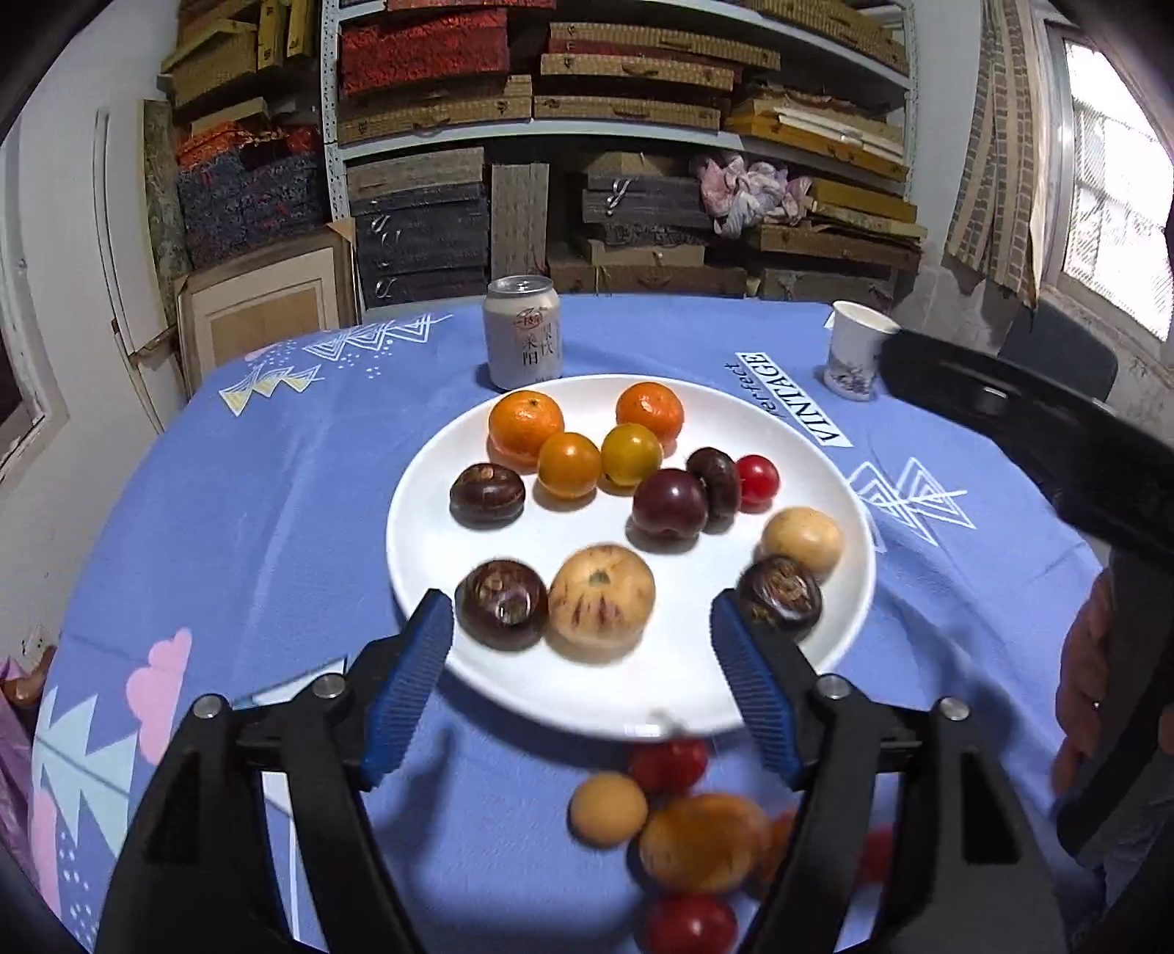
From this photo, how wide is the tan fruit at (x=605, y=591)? 4.3 centimeters
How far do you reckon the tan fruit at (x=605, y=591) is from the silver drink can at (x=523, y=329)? 24.0 centimeters
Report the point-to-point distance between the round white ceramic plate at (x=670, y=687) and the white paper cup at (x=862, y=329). 36.4 centimeters
